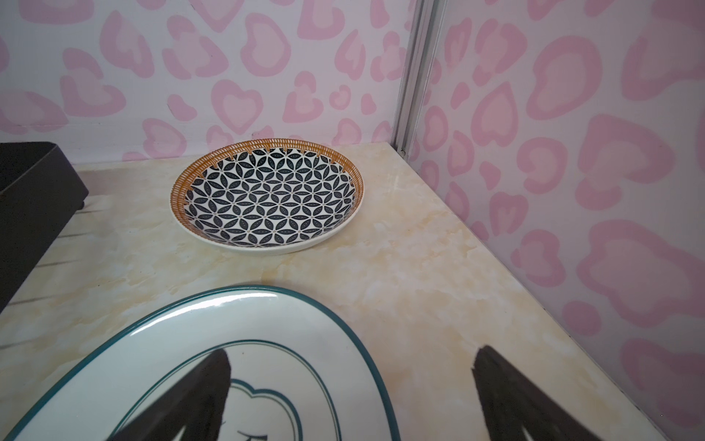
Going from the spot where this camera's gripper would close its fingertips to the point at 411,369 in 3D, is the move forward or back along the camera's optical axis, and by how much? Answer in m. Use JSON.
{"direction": "forward", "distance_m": 0.088}

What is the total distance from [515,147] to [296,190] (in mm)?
275

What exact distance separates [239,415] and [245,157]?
272mm

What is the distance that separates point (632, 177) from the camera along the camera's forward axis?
0.21m

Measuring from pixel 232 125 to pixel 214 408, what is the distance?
40.2 centimetres

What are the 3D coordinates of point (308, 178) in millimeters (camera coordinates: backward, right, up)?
(-338, -57, 55)

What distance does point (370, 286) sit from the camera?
0.23m

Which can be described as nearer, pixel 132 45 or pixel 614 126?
pixel 614 126

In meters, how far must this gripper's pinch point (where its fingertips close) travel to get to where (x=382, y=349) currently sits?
0.11

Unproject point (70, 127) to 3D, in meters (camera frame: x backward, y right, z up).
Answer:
(-0.335, -0.381, 0.120)

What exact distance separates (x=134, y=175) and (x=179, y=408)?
36.6 cm

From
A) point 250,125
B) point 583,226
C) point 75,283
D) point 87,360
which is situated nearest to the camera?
point 87,360

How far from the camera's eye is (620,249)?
22.3cm

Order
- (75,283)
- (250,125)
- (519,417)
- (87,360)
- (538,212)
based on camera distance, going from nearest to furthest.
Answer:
1. (519,417)
2. (87,360)
3. (75,283)
4. (538,212)
5. (250,125)

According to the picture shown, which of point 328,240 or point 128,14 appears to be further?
point 128,14

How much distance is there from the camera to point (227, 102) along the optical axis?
1.243 feet

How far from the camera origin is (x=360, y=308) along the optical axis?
216 millimetres

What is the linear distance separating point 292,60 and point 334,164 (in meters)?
0.17

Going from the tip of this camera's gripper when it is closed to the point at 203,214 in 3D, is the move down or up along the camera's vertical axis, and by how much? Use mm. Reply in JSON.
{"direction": "up", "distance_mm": 58}

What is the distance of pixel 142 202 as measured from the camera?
0.29m

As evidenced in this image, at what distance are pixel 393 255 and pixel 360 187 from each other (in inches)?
3.22

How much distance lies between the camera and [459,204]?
1.300ft

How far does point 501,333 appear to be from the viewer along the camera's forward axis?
0.21 m

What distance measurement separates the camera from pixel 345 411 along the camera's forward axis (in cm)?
15.0

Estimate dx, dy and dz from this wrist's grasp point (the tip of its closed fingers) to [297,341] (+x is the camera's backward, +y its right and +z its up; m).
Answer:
(-0.083, -0.039, -0.030)

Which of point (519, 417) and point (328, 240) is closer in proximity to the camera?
point (519, 417)

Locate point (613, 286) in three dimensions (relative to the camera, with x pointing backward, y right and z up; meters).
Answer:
(-0.230, 0.247, -0.057)
